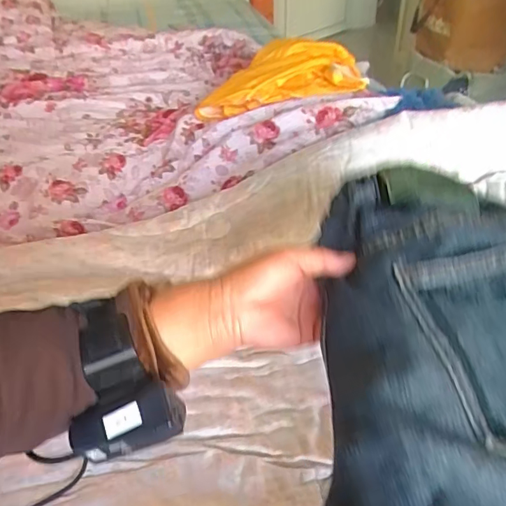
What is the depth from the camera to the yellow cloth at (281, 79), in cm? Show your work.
Edges: (195, 114), (368, 79)
True span across the view ≈ 34.7 cm
Span in the image = √((368 − 195)² + (114 − 79)²) = 177 px
Focal length ≈ 480 px
Distance from the camera = focal length × true span / span in the image = 480 × 34.7 / 177 = 94.1 cm
